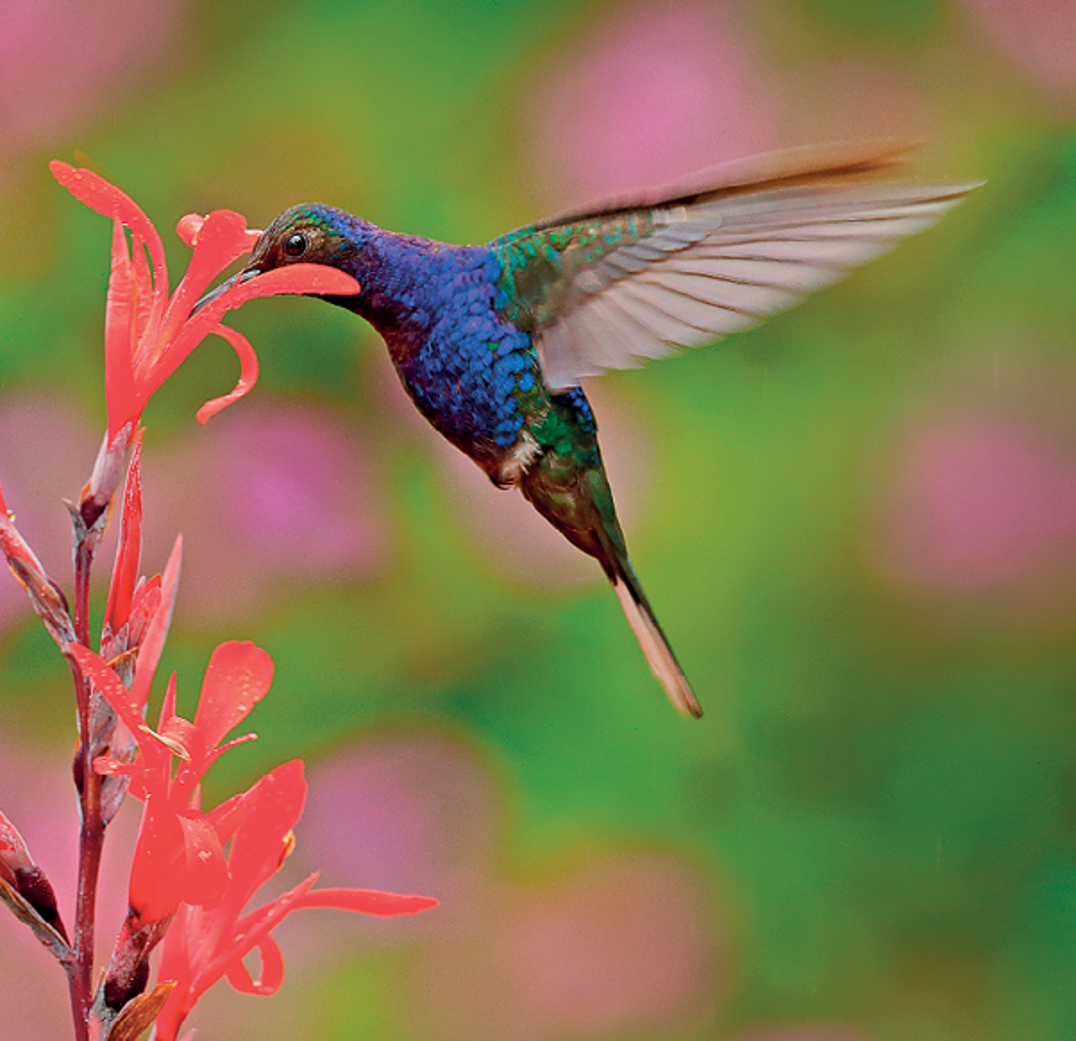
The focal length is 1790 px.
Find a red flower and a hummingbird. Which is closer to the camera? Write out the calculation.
Red flower: pixel (165, 315), depth ≈ 30.3 cm
Hummingbird: pixel (603, 312), depth ≈ 36.0 cm
Compare the depths: 30.3 < 36.0
Answer: red flower
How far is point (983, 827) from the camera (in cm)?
53.6
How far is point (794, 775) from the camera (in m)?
0.538
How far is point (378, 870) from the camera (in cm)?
51.9
